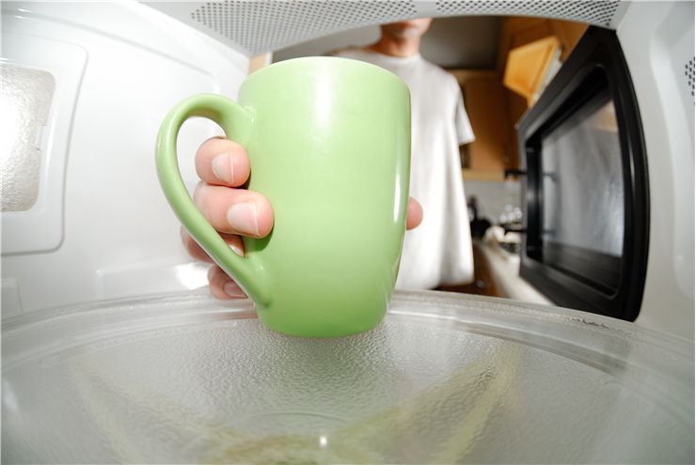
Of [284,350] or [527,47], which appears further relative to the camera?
[527,47]

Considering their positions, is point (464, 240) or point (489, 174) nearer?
point (464, 240)

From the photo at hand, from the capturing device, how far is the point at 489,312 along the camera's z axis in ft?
0.95

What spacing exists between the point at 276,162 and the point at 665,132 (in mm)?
279

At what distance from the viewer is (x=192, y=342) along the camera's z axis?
238 mm

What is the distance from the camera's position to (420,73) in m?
1.09

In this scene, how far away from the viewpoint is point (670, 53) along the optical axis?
268 millimetres

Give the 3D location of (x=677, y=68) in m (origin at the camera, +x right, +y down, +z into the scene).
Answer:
(0.23, -0.11, 0.26)

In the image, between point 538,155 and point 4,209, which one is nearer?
point 4,209

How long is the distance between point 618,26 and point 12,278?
52cm

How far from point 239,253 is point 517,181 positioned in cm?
283

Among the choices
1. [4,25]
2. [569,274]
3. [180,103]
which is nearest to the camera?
[180,103]

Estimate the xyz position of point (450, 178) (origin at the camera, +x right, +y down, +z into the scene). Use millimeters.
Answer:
(293, -157, 1109)

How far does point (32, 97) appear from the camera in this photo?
286mm

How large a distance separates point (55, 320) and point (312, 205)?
21 centimetres

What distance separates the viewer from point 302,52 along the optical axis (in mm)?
2365

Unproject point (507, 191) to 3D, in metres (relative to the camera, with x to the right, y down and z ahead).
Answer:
(1.21, -0.32, 2.94)

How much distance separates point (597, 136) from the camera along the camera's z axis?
507 millimetres

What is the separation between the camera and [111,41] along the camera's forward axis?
1.08ft

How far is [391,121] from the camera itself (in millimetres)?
222

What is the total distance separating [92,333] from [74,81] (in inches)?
8.2

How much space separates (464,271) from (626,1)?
3.16ft

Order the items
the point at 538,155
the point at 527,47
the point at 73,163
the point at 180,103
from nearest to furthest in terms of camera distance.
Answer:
the point at 180,103
the point at 73,163
the point at 538,155
the point at 527,47
